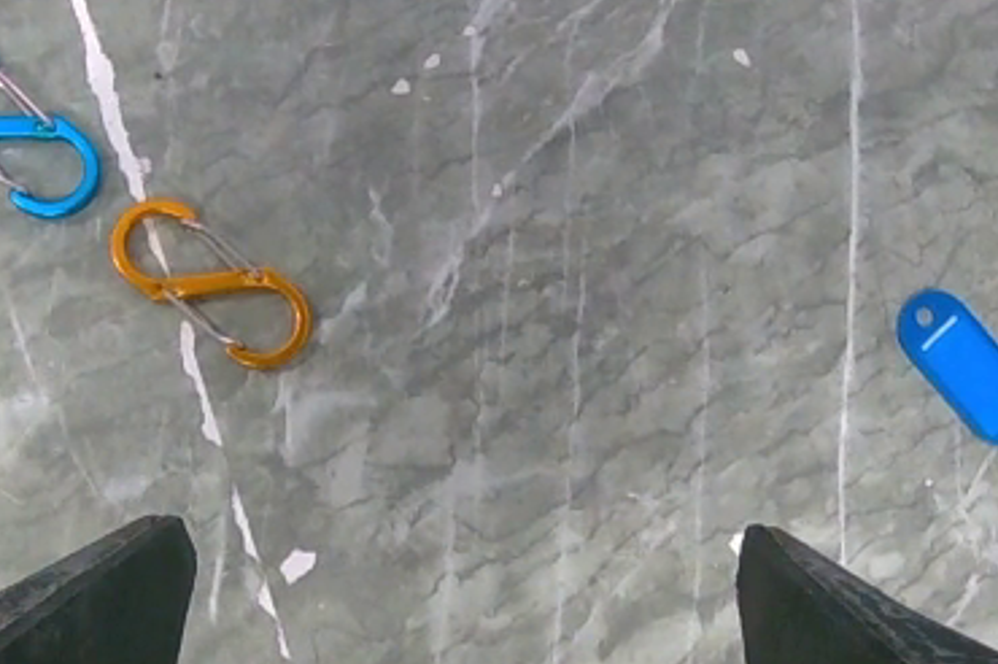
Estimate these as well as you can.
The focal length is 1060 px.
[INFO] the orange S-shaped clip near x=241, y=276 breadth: 2.0 centimeters.
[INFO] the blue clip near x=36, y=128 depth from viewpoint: 24.5 centimeters.
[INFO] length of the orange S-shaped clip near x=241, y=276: 5.1 centimeters.
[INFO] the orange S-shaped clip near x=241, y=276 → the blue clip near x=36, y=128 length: 5.8 centimeters.
